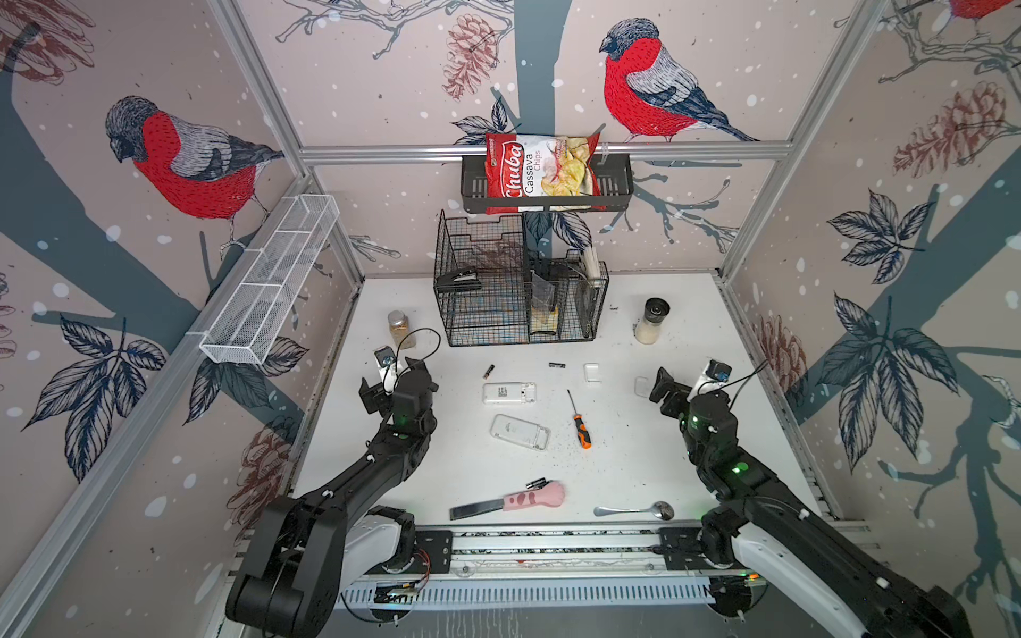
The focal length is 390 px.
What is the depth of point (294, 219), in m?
0.90
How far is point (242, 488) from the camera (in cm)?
77.1
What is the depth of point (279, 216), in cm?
85.9
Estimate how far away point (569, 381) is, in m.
1.00
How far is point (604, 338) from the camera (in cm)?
108.0
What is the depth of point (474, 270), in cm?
93.3
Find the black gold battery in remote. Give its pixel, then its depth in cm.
(538, 484), 82.2 cm
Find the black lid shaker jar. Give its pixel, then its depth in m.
(655, 310), 0.992 m
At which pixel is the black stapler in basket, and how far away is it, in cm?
(459, 280), 91.1 cm
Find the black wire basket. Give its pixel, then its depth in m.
(485, 288), 0.887 m
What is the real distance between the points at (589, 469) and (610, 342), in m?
0.35
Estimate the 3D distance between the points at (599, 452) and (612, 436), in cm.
5.1
